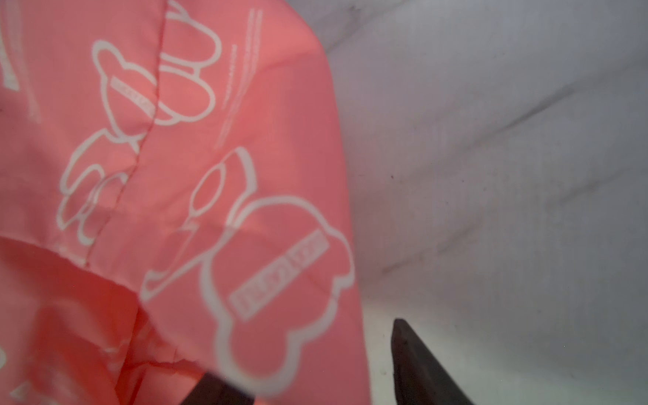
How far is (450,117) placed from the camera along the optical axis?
122 mm

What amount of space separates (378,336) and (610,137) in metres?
0.125

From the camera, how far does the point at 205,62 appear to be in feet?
0.317

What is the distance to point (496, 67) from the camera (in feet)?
0.382

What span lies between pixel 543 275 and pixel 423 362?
7.1cm

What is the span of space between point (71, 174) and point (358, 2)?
166 mm

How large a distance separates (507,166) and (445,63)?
0.185 ft

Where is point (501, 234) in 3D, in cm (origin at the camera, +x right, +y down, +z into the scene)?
(7.8, 1.3, 11.0)

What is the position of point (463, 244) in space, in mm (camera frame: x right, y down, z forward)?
(64, 18, 115)

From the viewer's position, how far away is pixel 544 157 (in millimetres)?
107

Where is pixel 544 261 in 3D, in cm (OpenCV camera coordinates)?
(9.1, 2.2, 10.4)

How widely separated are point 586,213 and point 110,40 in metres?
0.199

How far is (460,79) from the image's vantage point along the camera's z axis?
0.121 m

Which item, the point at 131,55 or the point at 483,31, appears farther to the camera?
the point at 483,31

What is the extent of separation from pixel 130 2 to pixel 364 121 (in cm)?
11.0

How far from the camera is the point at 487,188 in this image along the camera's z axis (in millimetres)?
113

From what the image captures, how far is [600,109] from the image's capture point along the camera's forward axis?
102 millimetres

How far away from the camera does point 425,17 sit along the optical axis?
130 mm

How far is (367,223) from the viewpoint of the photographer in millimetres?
131

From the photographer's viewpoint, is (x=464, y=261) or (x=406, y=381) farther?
(x=464, y=261)

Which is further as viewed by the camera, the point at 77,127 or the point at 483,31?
the point at 483,31
